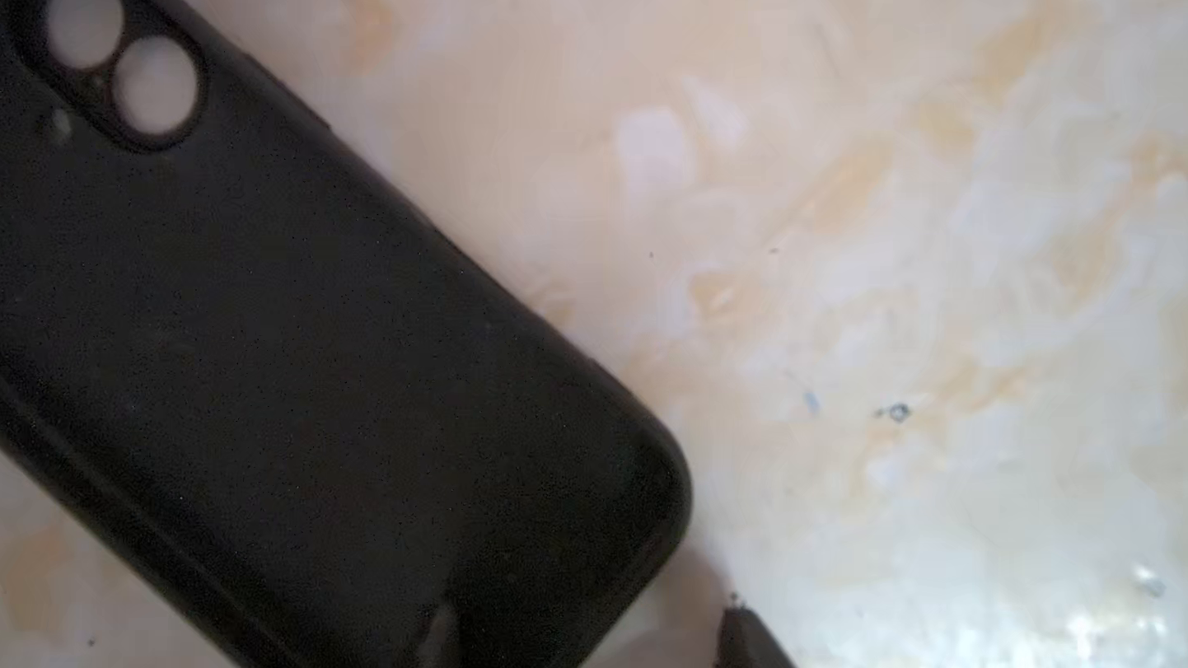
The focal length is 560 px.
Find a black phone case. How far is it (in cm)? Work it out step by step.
Pixel: (189, 310)
Opposite edges: (72, 513), (375, 173)
Span in the image = sqrt((375 - 72)^2 + (513 - 173)^2) = 455 px
Real span: about 7.6 cm
Distance = focal length * real span / span in the image = 560 * 7.6 / 455 = 9.4 cm
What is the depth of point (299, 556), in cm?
9.7
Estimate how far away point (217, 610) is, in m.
0.097
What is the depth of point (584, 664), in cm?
9.9
